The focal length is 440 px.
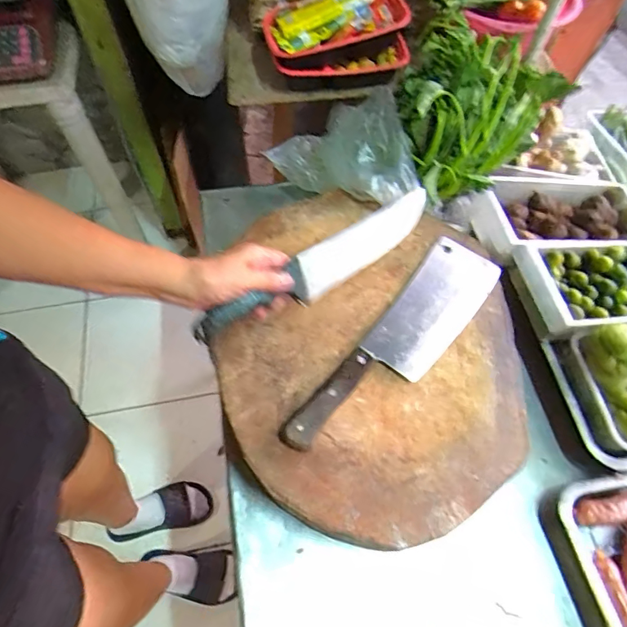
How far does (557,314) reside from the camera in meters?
0.565

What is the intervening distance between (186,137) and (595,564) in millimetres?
1176

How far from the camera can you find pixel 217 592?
1031 millimetres

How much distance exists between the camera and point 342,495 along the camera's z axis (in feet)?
1.543

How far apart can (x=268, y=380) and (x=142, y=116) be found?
2.993 feet

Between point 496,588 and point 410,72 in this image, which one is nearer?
point 496,588

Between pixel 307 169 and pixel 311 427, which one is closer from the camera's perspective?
pixel 311 427

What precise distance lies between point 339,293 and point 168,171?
0.855 m

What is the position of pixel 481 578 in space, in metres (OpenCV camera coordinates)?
(0.194, 0.306, 0.516)

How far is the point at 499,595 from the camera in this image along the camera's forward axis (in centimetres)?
51.1

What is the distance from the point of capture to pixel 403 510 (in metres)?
0.468

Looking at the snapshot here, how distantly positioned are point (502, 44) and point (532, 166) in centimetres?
19.4

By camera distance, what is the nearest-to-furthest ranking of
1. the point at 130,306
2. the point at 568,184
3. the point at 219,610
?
1. the point at 568,184
2. the point at 219,610
3. the point at 130,306

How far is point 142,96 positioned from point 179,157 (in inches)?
6.24

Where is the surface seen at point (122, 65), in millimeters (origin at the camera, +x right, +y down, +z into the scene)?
(-439, -571, 1016)

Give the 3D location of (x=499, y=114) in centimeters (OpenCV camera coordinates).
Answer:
(25.1, -26.8, 59.7)

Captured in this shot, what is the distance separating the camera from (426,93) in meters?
0.544

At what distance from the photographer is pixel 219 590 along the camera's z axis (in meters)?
1.035

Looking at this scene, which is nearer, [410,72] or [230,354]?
[230,354]

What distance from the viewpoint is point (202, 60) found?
32.16 inches

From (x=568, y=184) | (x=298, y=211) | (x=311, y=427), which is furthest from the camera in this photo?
(x=568, y=184)

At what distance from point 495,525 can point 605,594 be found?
12.3cm

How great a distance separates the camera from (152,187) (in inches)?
53.01
